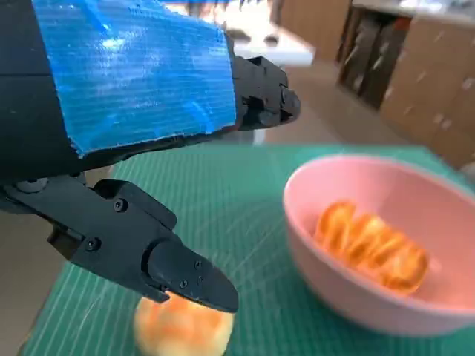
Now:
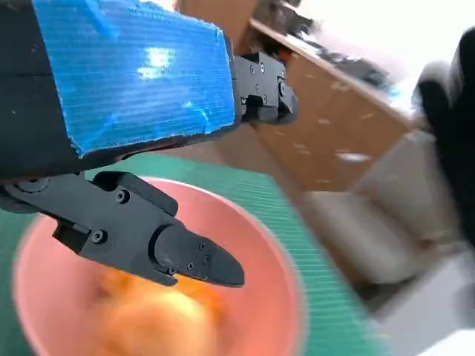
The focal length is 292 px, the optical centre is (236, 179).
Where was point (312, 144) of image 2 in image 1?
[454, 114]
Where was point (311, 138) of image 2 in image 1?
[452, 107]
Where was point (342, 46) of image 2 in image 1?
out of view
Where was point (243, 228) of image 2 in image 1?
[430, 192]
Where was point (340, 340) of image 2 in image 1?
out of view
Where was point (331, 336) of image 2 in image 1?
out of view
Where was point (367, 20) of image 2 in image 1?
out of view
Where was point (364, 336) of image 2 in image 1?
out of view
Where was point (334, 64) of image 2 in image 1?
[471, 12]
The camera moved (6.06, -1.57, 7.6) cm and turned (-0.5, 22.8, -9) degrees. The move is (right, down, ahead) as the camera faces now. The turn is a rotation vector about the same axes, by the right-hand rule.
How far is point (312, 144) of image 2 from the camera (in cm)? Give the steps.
Match in image 1: (454, 114)
Lens distortion: small
Corrected for the turn = (454, 114) rotated by (0.5, -22.8, 9) degrees = (315, 144)
Shift in x = 315 - 312 = 3 px, too small to triangulate
Depth by eye: about 208.1 cm
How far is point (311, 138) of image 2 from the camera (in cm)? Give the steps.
Match in image 1: (452, 107)
Lens distortion: small
Corrected for the turn = (452, 107) rotated by (0.5, -22.8, 9) degrees = (314, 138)
Shift in x = 314 - 311 = 3 px, too small to triangulate
Depth by eye: about 209.4 cm
